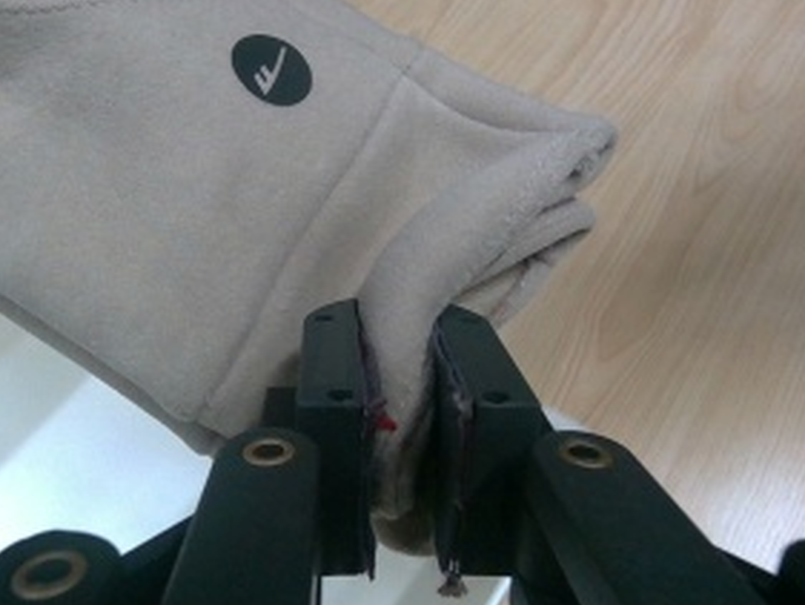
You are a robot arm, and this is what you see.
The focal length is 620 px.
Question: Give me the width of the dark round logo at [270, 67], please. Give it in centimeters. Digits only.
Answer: 2.1

